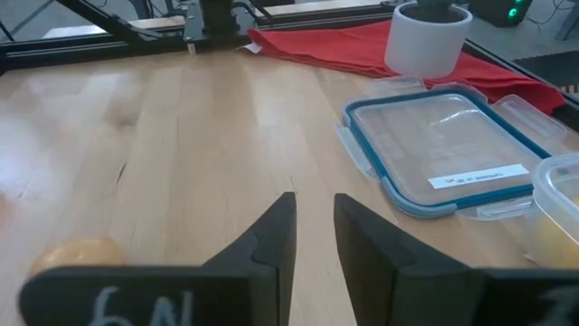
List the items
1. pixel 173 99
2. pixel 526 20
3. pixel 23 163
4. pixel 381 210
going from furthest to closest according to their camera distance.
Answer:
pixel 526 20, pixel 173 99, pixel 23 163, pixel 381 210

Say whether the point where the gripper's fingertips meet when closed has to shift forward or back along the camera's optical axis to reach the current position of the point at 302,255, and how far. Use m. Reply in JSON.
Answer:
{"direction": "forward", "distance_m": 0.113}

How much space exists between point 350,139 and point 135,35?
40.3 cm

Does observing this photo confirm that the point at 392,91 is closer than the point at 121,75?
Yes

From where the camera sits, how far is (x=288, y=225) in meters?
0.077

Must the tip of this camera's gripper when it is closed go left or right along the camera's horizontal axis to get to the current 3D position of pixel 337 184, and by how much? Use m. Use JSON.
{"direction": "right", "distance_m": 0.034}

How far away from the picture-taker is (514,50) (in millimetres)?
2330

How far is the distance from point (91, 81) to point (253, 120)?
0.274 metres

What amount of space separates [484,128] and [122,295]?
0.370 m

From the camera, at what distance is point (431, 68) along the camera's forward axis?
390 mm

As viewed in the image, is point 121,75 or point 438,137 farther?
point 121,75

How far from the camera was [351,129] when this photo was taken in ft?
1.060

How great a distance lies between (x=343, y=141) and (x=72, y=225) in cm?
25.9

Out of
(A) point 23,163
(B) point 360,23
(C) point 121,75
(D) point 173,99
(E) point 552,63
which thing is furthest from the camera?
(E) point 552,63

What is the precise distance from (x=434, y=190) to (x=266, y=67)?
30.2cm

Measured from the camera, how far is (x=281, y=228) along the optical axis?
75 mm

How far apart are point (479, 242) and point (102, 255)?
0.893 ft

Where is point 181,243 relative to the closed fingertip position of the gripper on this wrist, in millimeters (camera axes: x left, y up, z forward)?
(96, -46, 124)

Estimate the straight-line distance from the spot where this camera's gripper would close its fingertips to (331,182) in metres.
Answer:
0.168

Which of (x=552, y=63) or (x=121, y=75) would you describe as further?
(x=552, y=63)

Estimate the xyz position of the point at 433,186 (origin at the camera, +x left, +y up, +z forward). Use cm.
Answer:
(-12.8, -2.2, 26.1)

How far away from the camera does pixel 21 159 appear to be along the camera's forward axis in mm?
313

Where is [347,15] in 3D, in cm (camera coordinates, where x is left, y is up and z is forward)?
(-11.2, 28.1, 56.4)

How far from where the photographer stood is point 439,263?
0.195 ft

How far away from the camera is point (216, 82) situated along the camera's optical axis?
1.370ft

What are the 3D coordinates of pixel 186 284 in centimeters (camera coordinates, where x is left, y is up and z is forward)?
(1.2, -1.4, 3.4)

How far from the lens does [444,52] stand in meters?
0.377
